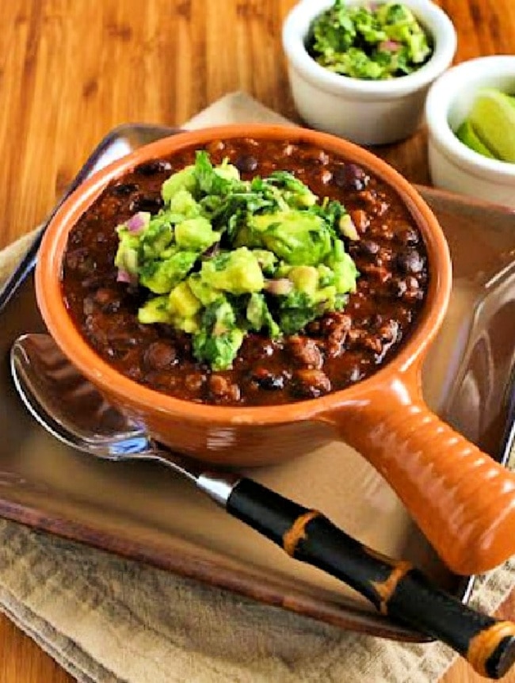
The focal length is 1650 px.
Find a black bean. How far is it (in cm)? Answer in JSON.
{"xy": [310, 383], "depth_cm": 49.4}
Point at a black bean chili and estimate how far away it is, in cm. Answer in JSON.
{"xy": [259, 354], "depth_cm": 50.2}
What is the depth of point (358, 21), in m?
0.688
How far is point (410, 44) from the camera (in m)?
0.683
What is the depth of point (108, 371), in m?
0.502
